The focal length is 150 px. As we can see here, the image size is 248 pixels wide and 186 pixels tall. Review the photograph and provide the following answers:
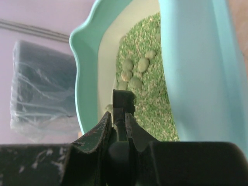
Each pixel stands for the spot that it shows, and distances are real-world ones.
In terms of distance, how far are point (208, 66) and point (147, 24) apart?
240 mm

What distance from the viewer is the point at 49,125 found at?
39.0 centimetres

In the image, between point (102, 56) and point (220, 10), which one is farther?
point (102, 56)

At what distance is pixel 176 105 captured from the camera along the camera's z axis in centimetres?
14.1

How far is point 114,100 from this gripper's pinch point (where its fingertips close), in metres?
0.03

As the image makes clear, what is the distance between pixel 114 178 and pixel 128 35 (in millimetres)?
375

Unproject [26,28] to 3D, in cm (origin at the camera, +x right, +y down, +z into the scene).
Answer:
(-49.6, -33.4, 76.1)

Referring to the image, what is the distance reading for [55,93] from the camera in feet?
1.21

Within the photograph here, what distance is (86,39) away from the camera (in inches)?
14.82

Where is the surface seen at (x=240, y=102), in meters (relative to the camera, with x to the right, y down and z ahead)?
(0.116, 0.008, 0.149)

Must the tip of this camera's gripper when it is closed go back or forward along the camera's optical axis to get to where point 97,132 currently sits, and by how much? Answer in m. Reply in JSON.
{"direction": "back", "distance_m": 0.055}

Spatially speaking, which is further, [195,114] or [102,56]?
[102,56]

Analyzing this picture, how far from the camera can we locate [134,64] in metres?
0.39

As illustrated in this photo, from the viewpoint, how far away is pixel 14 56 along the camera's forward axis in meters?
0.36

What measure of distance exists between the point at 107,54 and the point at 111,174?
0.39 m

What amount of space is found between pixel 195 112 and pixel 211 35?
3.53 inches

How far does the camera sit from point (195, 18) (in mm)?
158

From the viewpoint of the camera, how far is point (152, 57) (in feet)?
1.15

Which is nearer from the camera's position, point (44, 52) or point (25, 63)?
point (25, 63)

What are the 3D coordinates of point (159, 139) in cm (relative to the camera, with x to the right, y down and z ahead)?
(7.7, 10.0, 33.3)

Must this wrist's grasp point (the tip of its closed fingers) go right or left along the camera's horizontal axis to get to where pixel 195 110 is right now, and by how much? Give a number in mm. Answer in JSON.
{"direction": "right", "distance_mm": 69}

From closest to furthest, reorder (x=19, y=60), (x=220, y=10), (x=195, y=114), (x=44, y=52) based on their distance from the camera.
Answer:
(x=195, y=114), (x=220, y=10), (x=19, y=60), (x=44, y=52)

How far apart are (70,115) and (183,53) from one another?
335 mm

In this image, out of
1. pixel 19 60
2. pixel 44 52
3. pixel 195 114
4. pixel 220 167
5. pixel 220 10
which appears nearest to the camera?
pixel 220 167

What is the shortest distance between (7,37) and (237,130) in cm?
93.9

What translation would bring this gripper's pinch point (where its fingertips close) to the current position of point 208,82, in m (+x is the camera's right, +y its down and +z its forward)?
(0.088, -0.032, 0.001)

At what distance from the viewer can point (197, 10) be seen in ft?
0.53
